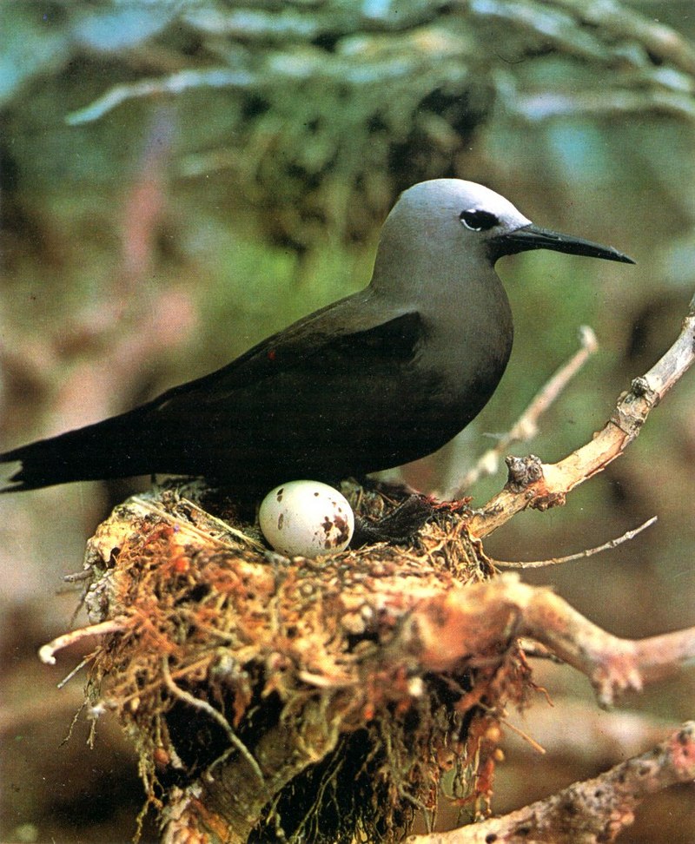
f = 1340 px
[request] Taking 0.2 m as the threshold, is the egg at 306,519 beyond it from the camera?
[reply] yes
